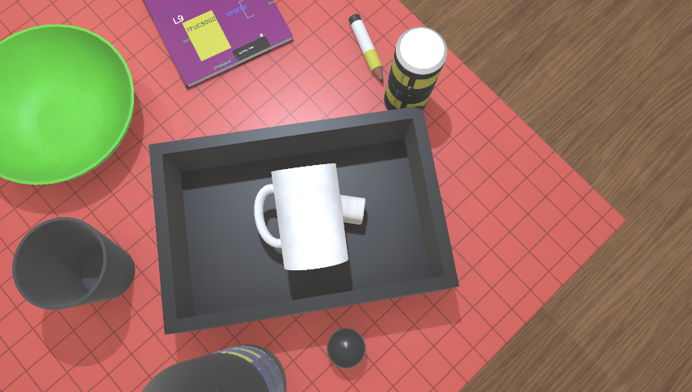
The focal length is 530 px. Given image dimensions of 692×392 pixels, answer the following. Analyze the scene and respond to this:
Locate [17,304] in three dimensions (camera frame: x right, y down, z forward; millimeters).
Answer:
(-372, 123, 606)

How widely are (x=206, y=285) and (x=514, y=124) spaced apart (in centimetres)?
42.2

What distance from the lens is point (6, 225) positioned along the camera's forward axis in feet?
2.05

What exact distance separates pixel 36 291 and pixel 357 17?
0.48 meters

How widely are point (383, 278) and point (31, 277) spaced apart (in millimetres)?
365

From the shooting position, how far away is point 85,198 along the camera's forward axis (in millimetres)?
635

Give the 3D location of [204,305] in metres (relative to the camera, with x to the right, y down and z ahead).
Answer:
(-0.161, 0.124, 0.608)

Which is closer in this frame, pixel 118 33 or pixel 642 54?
pixel 118 33

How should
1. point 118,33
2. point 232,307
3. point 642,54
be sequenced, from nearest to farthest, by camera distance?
point 232,307 < point 118,33 < point 642,54

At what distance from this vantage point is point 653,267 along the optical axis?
1.33 meters

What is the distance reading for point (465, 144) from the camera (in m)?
0.66

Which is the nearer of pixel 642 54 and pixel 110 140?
pixel 110 140

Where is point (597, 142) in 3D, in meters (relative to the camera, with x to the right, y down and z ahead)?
(0.659, -0.140, 1.400)

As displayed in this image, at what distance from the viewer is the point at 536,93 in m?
1.43

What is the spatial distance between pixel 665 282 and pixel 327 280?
1081 millimetres

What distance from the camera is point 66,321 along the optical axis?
60.3 cm

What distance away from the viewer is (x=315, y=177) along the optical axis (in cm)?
53.6

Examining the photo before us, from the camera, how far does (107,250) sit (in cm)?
51.5

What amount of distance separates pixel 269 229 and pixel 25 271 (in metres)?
0.25

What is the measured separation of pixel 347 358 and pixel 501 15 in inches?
47.62

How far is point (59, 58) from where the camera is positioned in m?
0.65

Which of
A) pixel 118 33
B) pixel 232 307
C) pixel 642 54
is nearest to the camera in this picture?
pixel 232 307
